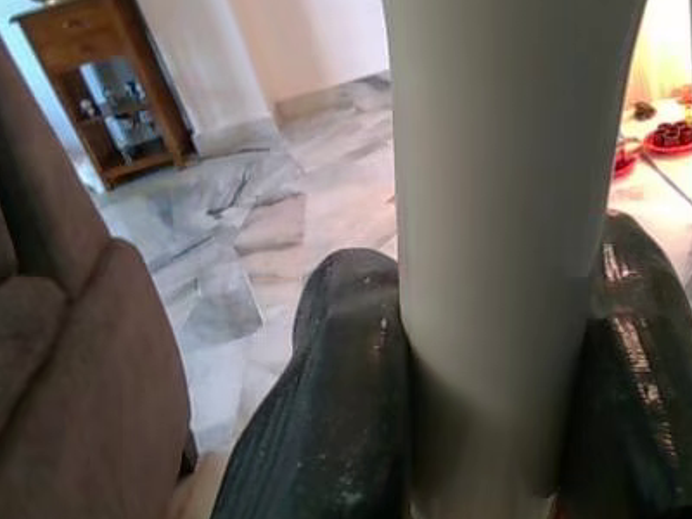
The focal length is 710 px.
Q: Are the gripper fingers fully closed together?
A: No, they are apart, with a pale cylinder between them.
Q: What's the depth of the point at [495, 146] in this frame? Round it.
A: Around 2 inches.
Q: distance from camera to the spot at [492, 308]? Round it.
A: That's 3 inches.
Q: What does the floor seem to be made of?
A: Marble or similar stone
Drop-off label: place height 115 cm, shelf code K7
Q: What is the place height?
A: The place height is 115 cm.
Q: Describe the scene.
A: Two dark, ribbed gripper fingers are on either side of a smooth, pale cylindrical object. Behind them is a floor of irregular pale stone pieces, with a wooden piece of furniture at the upper left and something brown and padded-looking along the left edge. Red dishes sit on a brightly lit surface at the right.
